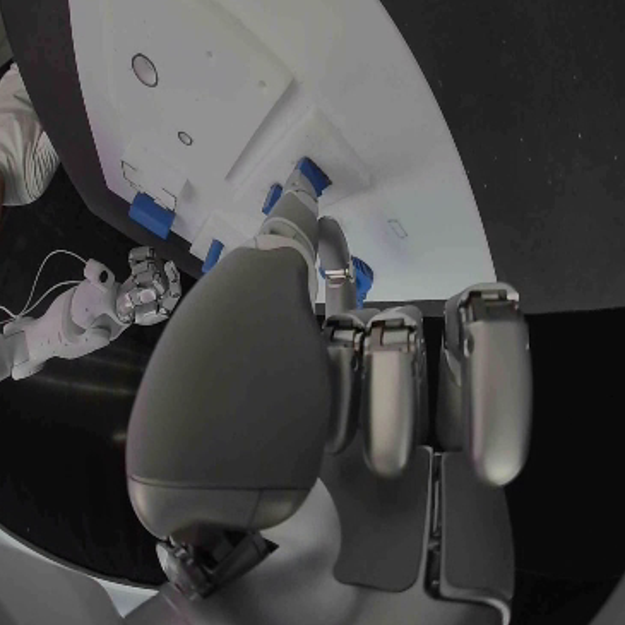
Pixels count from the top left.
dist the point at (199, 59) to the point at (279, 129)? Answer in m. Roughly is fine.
About 0.06 m
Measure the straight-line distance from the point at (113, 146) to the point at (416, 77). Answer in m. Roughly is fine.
About 0.29 m
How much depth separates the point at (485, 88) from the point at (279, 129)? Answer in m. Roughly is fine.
About 0.05 m
